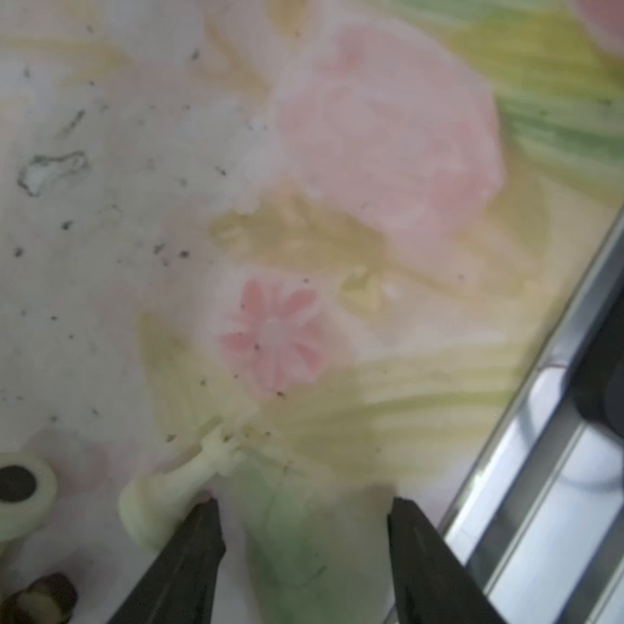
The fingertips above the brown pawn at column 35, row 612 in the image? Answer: Yes.
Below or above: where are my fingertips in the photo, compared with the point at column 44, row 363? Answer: Below.
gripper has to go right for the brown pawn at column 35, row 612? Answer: No.
